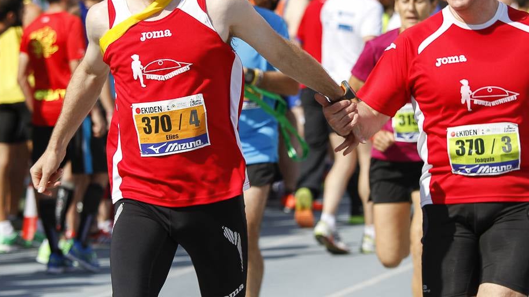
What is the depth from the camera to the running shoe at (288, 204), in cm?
2268.7
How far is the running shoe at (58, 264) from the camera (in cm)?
1665.6
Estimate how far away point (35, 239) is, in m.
19.000
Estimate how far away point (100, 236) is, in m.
19.312
